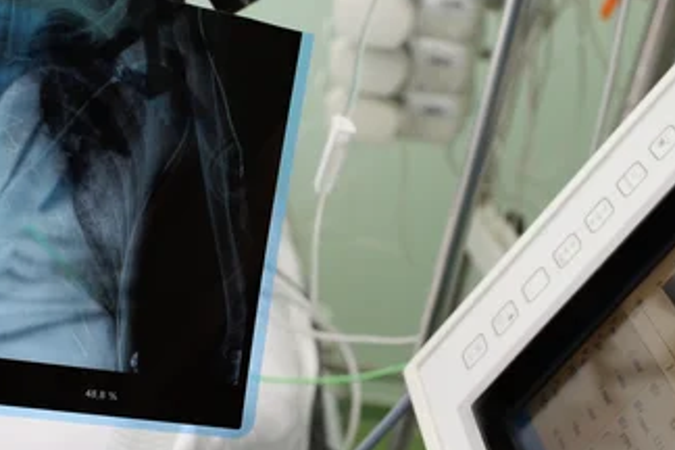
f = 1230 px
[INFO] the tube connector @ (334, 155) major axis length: 5.9 cm.
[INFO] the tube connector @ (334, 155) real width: 1.6 cm.
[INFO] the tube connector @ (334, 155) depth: 89.2 cm.
